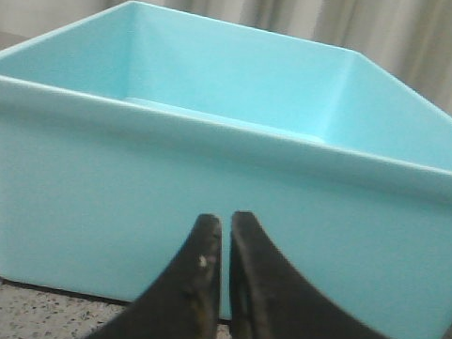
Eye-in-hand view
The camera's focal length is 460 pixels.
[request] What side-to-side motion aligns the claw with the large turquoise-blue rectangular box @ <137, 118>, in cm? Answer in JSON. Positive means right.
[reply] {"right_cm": -3.3}
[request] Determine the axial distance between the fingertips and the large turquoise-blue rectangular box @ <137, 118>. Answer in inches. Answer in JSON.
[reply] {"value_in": 3.0}
